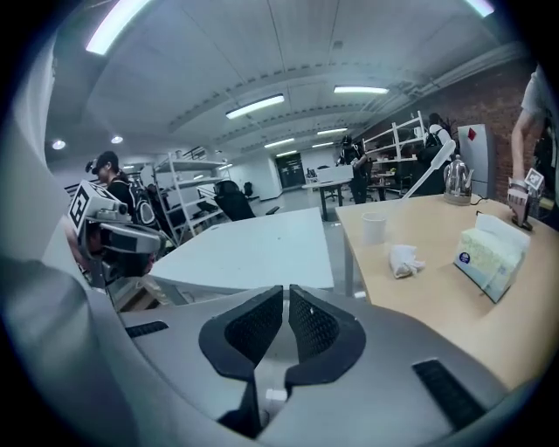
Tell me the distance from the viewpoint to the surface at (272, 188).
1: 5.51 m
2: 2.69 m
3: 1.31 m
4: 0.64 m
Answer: 1
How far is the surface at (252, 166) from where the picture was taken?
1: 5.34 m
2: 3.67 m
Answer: 1
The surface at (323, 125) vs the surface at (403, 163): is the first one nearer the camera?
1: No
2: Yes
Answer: 1
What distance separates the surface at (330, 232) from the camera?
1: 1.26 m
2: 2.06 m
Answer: 2
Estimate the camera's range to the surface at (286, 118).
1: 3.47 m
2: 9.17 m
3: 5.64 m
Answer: 1
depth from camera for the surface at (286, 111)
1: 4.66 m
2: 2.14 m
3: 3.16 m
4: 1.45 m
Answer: 3
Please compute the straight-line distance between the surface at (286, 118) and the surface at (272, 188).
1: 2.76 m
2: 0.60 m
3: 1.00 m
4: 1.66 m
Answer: 1
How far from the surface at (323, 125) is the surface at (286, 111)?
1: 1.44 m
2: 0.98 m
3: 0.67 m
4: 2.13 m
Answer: 4
